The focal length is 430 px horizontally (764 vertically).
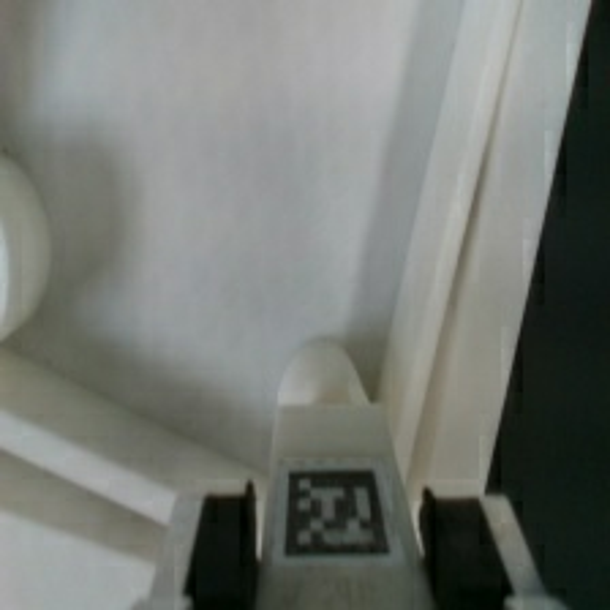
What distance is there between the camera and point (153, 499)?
0.13 metres

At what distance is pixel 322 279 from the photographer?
0.16 metres

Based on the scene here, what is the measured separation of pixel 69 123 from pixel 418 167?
119 mm

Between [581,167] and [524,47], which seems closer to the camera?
[524,47]

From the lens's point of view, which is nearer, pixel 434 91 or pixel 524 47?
pixel 524 47

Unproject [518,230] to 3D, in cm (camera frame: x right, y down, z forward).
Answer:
(6.6, -1.2, 13.6)

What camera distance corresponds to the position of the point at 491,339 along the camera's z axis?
0.14 metres

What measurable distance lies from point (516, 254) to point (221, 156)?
0.323 ft

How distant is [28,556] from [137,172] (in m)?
0.07

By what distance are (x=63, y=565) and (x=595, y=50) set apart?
0.21 metres

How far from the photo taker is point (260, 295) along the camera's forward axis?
154mm

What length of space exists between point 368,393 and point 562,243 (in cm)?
8.2

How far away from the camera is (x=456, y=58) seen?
5.73 inches

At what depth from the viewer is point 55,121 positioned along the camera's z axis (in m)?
0.14

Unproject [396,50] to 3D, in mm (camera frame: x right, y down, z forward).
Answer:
(31, -49, 152)

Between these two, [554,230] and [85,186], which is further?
[554,230]

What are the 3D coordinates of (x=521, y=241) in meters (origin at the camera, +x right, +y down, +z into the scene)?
(0.067, -0.011, 0.136)

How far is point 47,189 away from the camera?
0.14m

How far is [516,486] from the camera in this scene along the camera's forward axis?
0.18 m

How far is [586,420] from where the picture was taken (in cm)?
17.7
